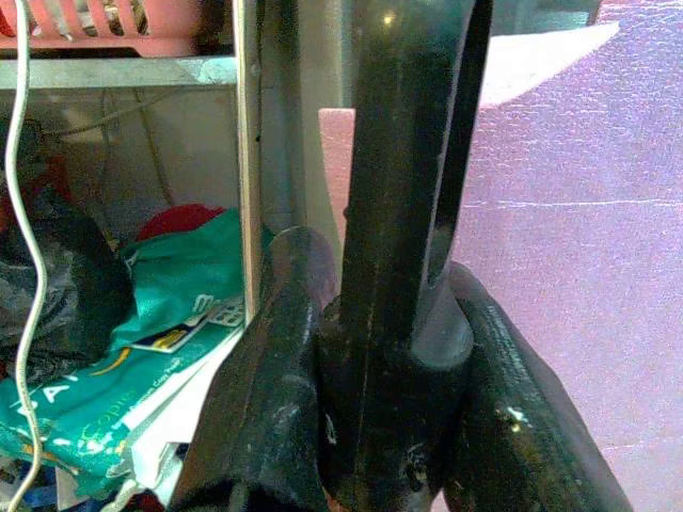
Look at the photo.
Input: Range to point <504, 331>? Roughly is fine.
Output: 65 millimetres.
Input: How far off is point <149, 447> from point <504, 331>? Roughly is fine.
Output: 463 millimetres.
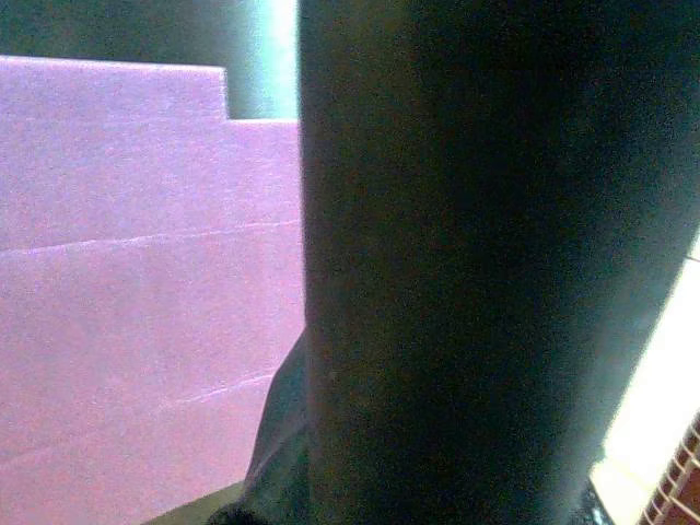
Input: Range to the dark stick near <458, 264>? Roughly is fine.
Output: 48 millimetres.
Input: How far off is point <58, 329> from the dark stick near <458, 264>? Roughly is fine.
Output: 338 millimetres.
